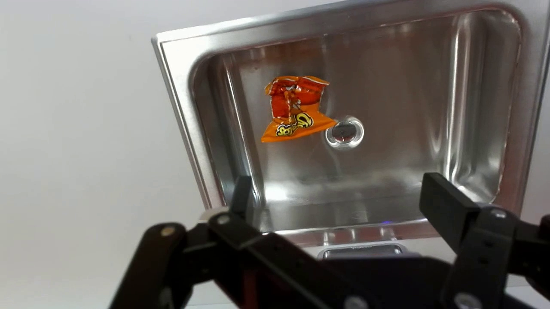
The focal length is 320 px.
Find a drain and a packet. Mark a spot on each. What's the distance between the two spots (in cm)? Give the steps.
Drain: pixel (344, 134), depth ~ 55.2 cm
Packet: pixel (294, 91), depth ~ 49.6 cm
Offset in the image plane ~ 11.1 cm
Depth offset = 55.2 - 49.6 = 5.6 cm
Total distance = sqrt(offset in the image plane**2 + depth offset**2) = sqrt(11.1**2 + 5.6**2) = 12.4 cm
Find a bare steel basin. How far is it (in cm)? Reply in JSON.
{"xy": [430, 65], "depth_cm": 48.7}
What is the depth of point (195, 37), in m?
0.394
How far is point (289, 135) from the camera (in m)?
0.503
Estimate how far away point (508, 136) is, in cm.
42.6
